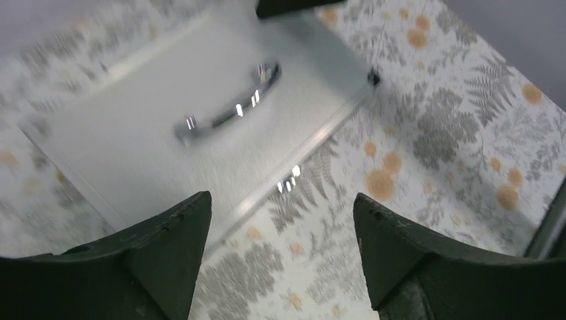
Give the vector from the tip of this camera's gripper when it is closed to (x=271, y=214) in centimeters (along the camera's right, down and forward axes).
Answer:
(-1.5, 4.9, 22.7)

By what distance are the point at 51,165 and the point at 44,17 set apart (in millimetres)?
199

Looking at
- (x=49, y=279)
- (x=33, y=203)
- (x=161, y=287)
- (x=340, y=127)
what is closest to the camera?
(x=49, y=279)

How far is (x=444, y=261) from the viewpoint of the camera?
65mm

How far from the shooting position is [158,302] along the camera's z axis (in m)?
0.088

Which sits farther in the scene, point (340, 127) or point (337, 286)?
point (340, 127)

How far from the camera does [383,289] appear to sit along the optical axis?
103mm

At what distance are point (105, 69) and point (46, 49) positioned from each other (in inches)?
3.05

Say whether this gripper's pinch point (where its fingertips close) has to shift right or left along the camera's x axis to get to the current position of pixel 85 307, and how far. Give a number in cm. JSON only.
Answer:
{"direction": "left", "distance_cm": 3.9}

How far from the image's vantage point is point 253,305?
1.130ft

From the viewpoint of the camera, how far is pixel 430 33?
0.512 meters

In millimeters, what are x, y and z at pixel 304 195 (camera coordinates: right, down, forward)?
(27, 44, 391)

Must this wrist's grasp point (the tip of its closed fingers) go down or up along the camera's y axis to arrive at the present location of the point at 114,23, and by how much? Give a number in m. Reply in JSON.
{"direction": "up", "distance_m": 0.217}

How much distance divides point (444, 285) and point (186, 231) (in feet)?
0.291

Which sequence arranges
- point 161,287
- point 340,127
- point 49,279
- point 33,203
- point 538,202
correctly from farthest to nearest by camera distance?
point 538,202 → point 340,127 → point 33,203 → point 161,287 → point 49,279

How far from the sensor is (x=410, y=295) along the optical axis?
82 millimetres

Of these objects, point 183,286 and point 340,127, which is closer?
point 183,286

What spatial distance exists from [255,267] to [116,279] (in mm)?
307

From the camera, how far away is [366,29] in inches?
19.16

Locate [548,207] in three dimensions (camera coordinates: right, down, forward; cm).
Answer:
(43.2, 7.3, 46.3)

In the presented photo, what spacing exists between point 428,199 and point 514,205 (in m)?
0.153

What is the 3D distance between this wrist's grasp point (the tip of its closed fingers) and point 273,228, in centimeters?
23.3

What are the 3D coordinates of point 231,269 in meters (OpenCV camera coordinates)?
(-0.065, 0.130, 0.350)

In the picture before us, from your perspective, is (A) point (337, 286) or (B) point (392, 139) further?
(B) point (392, 139)

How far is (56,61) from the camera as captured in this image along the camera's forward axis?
37.4cm

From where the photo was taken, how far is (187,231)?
0.367 ft

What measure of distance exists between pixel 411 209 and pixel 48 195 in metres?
0.471
